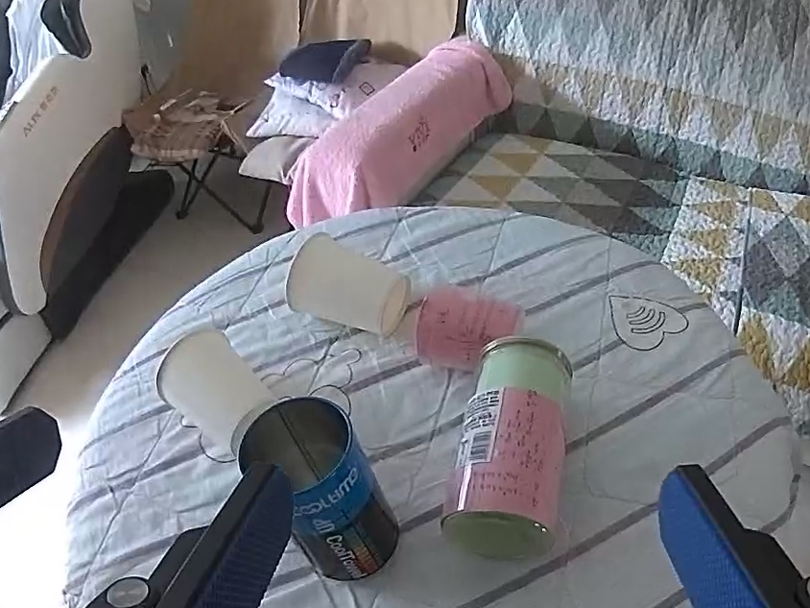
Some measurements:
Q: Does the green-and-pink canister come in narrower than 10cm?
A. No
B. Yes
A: B
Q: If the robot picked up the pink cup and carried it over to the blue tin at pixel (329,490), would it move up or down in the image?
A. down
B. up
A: A
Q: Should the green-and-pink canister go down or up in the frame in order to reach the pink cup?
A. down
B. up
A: B
